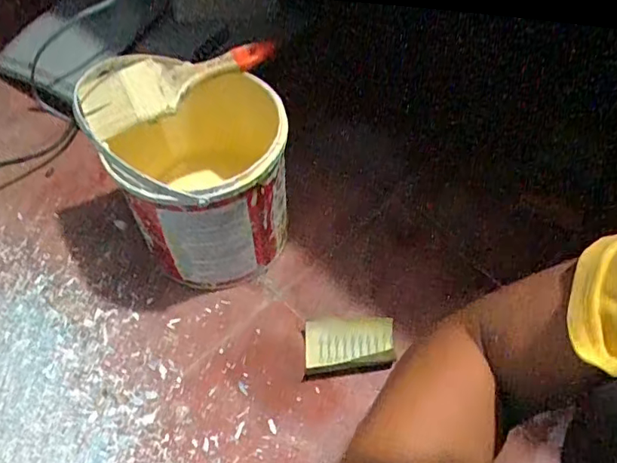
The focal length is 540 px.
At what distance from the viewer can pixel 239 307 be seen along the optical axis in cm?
63.0

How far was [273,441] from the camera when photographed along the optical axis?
551 mm

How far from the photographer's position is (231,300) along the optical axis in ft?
2.070

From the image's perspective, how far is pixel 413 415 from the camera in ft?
0.914

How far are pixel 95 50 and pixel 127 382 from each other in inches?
17.28

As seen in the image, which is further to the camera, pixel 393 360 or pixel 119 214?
pixel 119 214

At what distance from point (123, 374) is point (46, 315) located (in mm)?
123

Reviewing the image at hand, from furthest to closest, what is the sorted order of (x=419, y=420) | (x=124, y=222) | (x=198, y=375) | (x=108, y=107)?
1. (x=124, y=222)
2. (x=198, y=375)
3. (x=108, y=107)
4. (x=419, y=420)

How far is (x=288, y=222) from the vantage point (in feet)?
2.151

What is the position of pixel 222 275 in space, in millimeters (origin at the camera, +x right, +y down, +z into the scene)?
(-98, 51, 624)

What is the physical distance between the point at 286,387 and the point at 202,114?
345 mm

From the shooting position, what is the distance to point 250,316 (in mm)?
627

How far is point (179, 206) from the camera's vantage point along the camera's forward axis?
1.659 ft

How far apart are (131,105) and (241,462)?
1.215 feet

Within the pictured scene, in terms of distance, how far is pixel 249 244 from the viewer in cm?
59.6

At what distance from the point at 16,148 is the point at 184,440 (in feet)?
1.584

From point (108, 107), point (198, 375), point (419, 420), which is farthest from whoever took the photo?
point (198, 375)

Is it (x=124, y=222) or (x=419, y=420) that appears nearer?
(x=419, y=420)

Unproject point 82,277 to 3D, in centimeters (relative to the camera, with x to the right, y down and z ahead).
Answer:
(-27.1, 5.6, 65.4)

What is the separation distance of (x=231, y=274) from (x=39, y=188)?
0.316 meters

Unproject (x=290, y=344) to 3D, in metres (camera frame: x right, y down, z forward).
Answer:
(-0.021, 0.127, 0.608)

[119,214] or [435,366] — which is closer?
[435,366]

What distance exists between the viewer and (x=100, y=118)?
1.751ft
